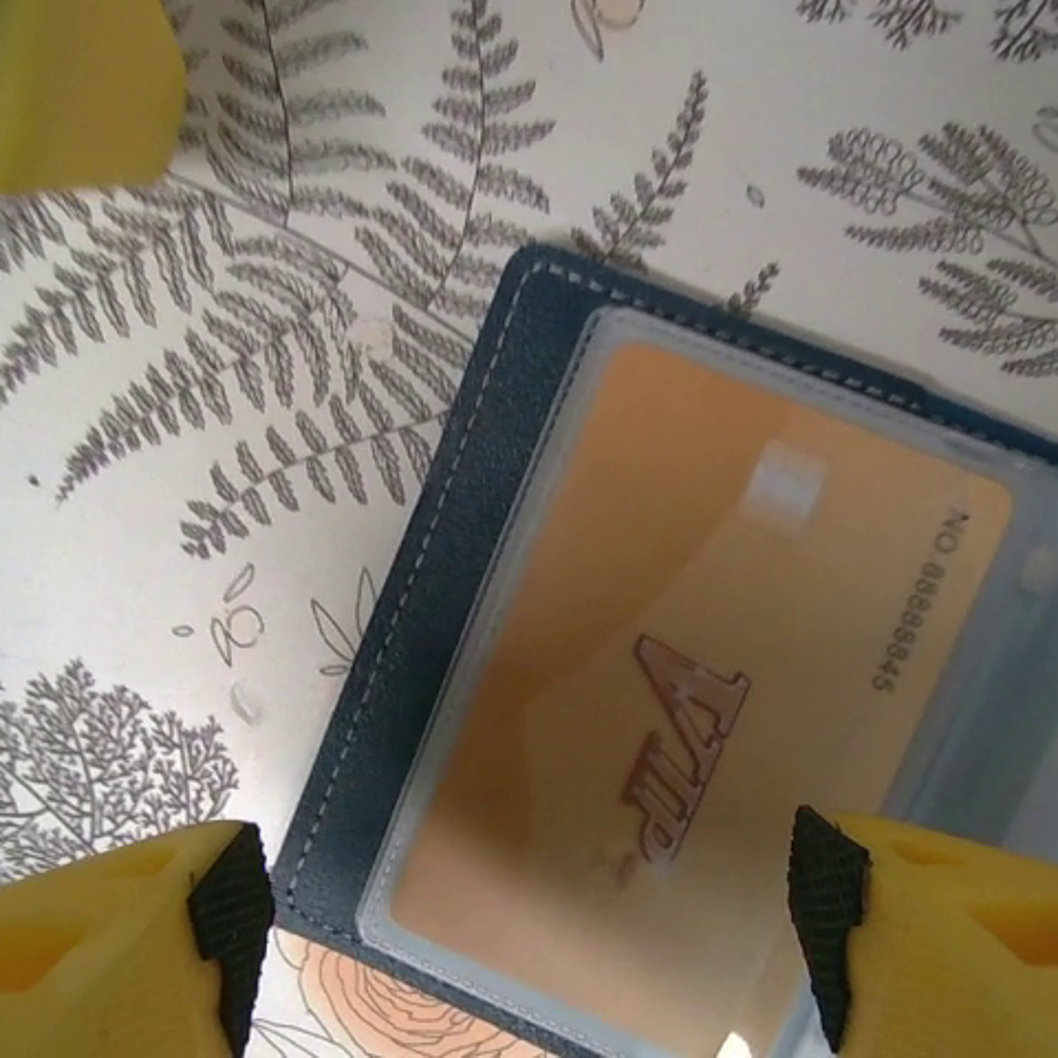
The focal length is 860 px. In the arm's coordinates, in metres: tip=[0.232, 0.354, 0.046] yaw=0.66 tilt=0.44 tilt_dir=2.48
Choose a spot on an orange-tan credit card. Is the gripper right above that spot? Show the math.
Orange-tan credit card: at (693, 684)
Spot straight below the gripper: (548, 791)
Error right in the picture ≈ 0.019 m
Error up in the picture ≈ 0.015 m
Picture right, in the arm's axes = (cos(yaw), sin(yaw)) = (cos(0.66), sin(0.66)) = (0.790, 0.613)
Picture up, in the arm's axes = (-sin(yaw), cos(yaw)) = (-0.613, 0.790)
Move = error right × picture right + error up × picture up = 0.019 × (0.790, 0.613) + 0.015 × (-0.613, 0.790) = (0.006, 0.023) m
Target = tip + move = (0.232, 0.354) + (0.006, 0.023) = (0.238, 0.377) m
Distance to move = √(0.006² + 0.023²) = 0.024 m
Lined up (within 0.02 m)? 0.024 ≥ 0.02, so no
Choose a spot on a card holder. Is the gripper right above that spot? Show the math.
Card holder: at (446, 552)
Spot straight below the gripper: (548, 791)
Error right in the picture ≈ -0.014 m
Error up in the picture ≈ 0.032 m
Picture right, in the arm's axes = (cos(yaw), sin(yaw)) = (cos(0.66), sin(0.66)) = (0.790, 0.613)
Picture up, in the arm's axes = (-sin(yaw), cos(yaw)) = (-0.613, 0.790)
Move = error right × picture right + error up × picture up = -0.014 × (0.790, 0.613) + 0.032 × (-0.613, 0.790) = (-0.031, 0.017) m
Target = tip + move = (0.232, 0.354) + (-0.031, 0.017) = (0.201, 0.371) m
Distance to move = √((-0.031)² + 0.017²) = 0.035 m
Lined up (within 0.02 m)? 0.035 ≥ 0.02, so no
